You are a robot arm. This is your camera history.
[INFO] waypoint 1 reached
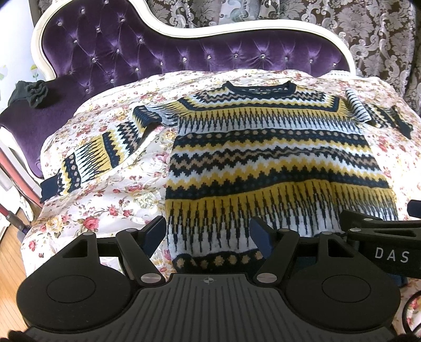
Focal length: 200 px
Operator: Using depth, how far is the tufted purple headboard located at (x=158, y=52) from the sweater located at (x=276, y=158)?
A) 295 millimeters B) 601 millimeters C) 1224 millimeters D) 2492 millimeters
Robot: B
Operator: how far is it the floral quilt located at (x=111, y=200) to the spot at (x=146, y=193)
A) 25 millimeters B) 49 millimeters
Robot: B
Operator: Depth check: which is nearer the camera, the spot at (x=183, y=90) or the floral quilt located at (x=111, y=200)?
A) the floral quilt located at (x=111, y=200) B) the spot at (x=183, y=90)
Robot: A
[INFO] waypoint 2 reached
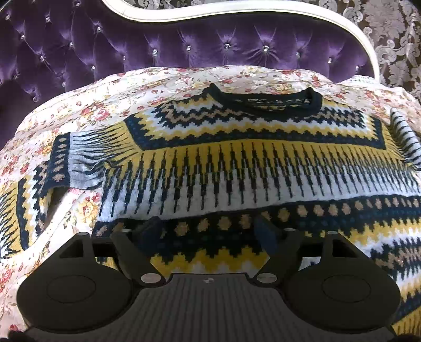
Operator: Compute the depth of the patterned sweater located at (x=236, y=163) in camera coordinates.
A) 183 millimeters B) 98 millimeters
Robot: A
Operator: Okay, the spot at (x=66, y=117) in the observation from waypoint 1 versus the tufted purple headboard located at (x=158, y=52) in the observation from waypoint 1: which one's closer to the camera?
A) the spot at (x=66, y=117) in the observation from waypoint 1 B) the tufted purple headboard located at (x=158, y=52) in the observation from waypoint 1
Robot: A
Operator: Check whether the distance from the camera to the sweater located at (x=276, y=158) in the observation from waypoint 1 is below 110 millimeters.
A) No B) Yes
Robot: A
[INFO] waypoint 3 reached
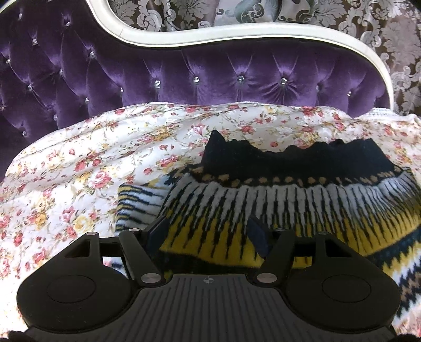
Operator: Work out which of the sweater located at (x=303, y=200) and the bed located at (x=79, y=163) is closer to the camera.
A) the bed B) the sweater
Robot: B
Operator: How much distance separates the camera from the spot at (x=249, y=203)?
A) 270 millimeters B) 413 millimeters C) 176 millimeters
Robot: C
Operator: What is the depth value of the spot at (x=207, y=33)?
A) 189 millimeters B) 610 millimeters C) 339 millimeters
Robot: C
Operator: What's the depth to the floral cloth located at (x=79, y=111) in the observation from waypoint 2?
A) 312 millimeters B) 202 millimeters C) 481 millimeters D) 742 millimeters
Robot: A
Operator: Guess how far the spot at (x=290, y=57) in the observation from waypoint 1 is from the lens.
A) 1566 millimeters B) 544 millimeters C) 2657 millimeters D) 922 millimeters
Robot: B
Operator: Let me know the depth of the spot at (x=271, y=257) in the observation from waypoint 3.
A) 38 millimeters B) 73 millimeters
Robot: B
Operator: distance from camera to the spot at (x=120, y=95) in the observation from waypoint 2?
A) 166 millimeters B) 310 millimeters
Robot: B
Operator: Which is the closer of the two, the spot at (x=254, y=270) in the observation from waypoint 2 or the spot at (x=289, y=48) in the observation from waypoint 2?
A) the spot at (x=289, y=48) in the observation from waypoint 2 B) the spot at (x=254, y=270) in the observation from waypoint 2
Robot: B
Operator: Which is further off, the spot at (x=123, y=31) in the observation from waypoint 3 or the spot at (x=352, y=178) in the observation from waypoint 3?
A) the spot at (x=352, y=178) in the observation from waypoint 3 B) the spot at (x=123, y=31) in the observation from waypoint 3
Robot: B
